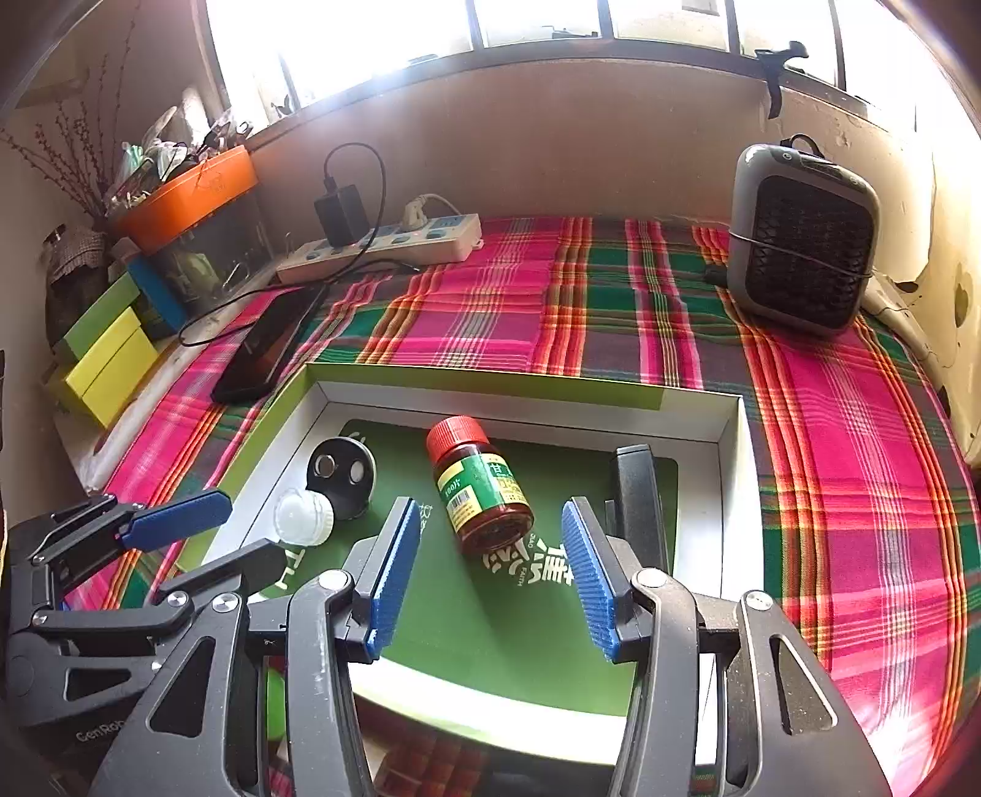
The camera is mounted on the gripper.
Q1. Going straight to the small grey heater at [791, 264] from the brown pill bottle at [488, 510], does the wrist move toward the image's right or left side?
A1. right

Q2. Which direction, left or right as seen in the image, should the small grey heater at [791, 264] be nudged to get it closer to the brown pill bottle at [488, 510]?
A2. left

